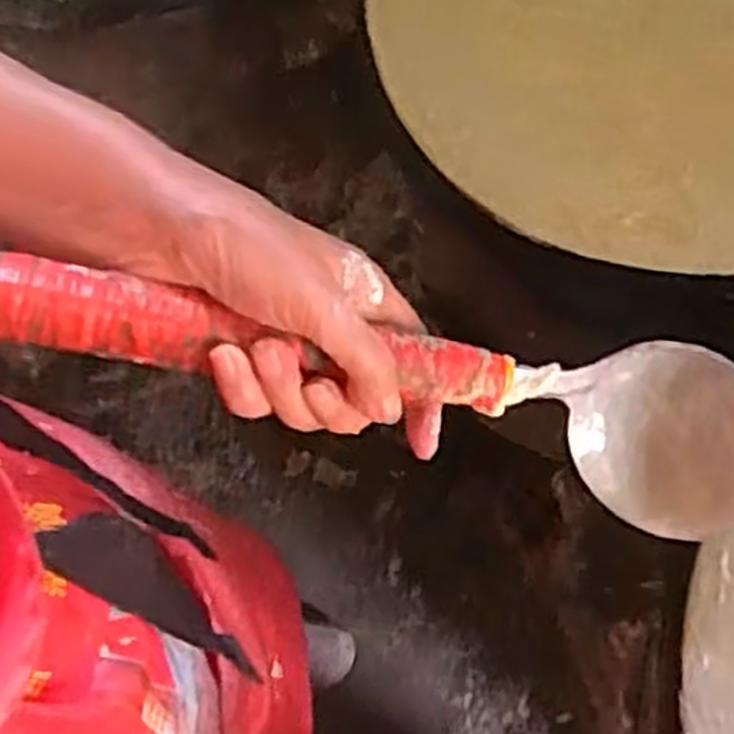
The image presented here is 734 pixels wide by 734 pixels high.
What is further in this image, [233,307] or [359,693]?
[359,693]

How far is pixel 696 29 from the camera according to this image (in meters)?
0.634

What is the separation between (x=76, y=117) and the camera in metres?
0.381

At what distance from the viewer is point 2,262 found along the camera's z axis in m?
0.362

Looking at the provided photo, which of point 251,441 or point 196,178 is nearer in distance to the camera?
point 196,178

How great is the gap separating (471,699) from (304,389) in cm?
100.2

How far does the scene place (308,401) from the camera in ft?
1.313

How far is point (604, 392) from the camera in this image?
0.472 m

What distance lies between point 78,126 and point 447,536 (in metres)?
0.998

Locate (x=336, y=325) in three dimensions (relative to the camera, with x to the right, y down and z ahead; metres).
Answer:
(-0.011, -0.015, 0.395)

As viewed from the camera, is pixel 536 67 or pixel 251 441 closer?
pixel 536 67

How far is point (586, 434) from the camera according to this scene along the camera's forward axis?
0.481 m

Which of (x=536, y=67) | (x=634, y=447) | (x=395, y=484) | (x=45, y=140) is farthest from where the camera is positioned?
(x=395, y=484)

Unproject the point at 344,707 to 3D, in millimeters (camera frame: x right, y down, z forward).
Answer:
(-28, 435, 1331)

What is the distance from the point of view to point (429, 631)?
4.344ft

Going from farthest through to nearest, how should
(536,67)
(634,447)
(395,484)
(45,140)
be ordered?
(395,484)
(536,67)
(634,447)
(45,140)

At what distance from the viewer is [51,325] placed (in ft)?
1.196

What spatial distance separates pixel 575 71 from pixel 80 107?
1.170 feet

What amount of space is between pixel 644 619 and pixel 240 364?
0.664m

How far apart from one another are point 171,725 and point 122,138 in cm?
23.7

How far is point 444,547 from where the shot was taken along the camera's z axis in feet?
4.309

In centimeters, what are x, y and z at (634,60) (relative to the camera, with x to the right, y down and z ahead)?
(16.5, -18.8, 63.5)

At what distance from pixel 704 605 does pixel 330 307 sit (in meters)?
0.260
